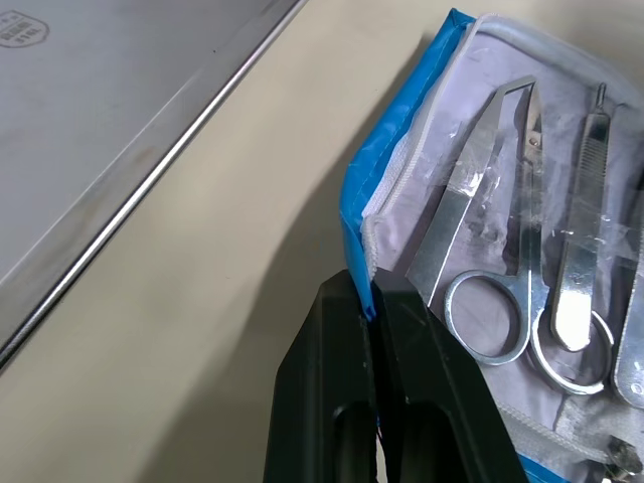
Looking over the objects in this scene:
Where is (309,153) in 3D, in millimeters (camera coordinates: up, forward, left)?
(28, 131, 5)

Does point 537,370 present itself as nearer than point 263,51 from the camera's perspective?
Yes

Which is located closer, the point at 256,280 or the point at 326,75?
the point at 256,280

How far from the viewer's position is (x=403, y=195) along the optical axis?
11.8 centimetres

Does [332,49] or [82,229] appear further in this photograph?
[332,49]

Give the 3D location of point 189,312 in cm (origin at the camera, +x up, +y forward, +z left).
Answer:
(-1.8, 10.0, 3.4)

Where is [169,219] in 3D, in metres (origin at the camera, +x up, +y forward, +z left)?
(0.006, 0.113, 0.044)

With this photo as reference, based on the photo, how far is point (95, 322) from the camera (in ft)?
0.318

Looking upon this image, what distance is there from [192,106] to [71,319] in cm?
7.9

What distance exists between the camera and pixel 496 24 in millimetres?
156

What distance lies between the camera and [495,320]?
10.4 cm

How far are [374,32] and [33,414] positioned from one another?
0.176 m

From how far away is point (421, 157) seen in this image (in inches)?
4.97

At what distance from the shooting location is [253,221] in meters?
0.115

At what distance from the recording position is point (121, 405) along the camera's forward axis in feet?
0.293

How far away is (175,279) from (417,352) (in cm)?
6.8

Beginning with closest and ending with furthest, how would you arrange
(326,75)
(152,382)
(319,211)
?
(152,382) < (319,211) < (326,75)

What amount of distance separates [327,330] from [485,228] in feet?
0.227

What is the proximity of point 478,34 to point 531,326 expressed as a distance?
0.387ft

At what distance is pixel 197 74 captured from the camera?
14.6 centimetres

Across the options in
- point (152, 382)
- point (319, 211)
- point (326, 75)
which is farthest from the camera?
point (326, 75)

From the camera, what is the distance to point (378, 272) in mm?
88

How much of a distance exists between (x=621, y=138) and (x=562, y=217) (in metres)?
0.051
